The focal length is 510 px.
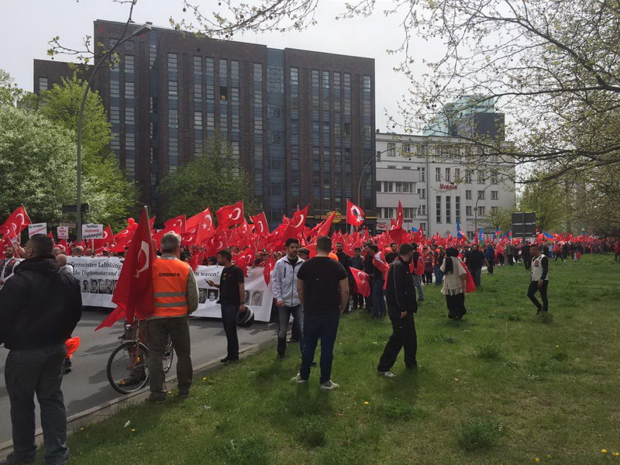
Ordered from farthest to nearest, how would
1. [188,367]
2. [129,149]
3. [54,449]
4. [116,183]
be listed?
1. [129,149]
2. [116,183]
3. [188,367]
4. [54,449]

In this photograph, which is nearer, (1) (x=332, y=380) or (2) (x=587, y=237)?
(1) (x=332, y=380)

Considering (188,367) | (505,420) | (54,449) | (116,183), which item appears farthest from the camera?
(116,183)

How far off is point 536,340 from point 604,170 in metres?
7.99

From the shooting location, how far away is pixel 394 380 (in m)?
6.56

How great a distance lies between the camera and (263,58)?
68.5 metres

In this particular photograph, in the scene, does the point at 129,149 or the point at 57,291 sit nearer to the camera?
the point at 57,291

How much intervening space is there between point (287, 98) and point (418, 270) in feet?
192

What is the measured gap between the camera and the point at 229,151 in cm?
5156

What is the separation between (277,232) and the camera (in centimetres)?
1473

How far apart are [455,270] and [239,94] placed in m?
60.1

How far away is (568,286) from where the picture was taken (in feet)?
66.7

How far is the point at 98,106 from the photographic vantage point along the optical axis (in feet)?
131

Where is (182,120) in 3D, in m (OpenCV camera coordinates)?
(-15.80, -13.88, 63.50)

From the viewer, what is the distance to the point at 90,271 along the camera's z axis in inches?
584

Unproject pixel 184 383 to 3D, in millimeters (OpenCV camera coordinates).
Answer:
(-1499, 1806, 6137)

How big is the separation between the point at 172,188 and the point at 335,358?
4709cm

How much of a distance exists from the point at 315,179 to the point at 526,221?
5109 cm

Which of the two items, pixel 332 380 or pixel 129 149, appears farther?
pixel 129 149

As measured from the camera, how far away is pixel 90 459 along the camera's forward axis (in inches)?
167

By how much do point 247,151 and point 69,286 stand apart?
64574mm

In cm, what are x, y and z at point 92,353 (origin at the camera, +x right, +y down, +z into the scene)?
(-387, 214, 911)

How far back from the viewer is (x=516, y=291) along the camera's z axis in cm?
1791
